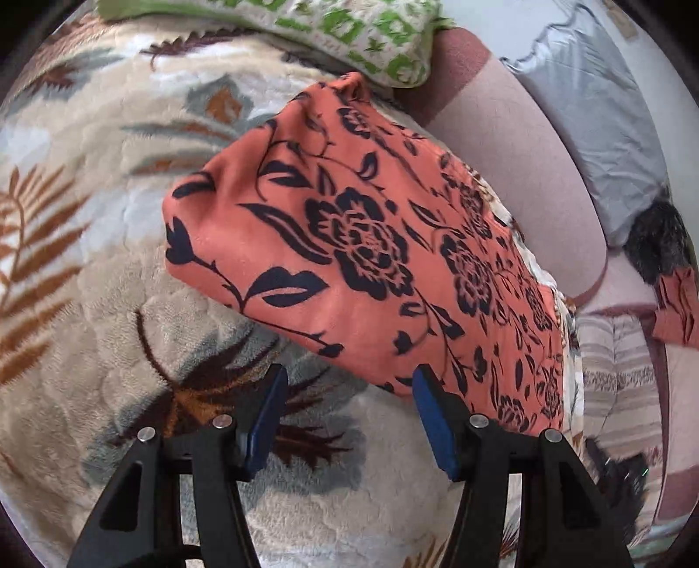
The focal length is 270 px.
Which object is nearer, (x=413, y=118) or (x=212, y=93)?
(x=212, y=93)

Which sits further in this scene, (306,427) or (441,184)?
(441,184)

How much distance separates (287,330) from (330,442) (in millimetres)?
75

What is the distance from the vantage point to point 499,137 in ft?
1.16

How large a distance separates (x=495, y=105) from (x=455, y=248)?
0.36 m

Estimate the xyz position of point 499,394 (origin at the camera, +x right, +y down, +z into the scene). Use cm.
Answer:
(12.3, 7.7, 18.4)

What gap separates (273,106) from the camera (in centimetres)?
18.2

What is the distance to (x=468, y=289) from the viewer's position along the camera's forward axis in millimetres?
188

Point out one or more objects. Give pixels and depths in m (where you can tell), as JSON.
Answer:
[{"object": "grey pillow", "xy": [602, 117]}, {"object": "pink bolster", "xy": [516, 166], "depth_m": 0.382}, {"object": "cream leaf-patterned blanket", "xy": [109, 306]}, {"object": "green-and-white checked pillow", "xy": [341, 31]}]

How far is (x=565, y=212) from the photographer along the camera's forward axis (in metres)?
0.42

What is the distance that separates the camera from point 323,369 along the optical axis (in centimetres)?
15.1

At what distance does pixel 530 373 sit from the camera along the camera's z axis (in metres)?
0.23

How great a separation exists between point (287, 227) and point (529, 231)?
0.56m

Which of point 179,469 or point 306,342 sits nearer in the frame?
point 179,469

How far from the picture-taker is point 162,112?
0.12 m

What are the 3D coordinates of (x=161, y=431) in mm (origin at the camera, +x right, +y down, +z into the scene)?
(-85, 60, 89)

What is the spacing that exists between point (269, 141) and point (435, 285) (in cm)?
12.9

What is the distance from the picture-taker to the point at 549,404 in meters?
0.24
